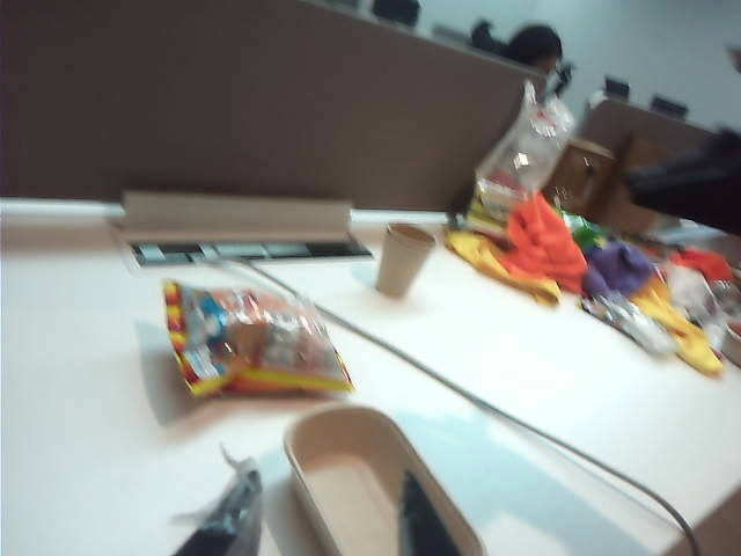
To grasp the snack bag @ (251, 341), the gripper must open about 9.6 cm.
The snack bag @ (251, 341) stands 8.7 cm high.
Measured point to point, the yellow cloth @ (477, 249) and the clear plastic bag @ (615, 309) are 27.1 cm apart.
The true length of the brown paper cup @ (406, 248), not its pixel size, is 11.0 cm.
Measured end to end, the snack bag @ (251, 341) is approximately 14.8 cm.
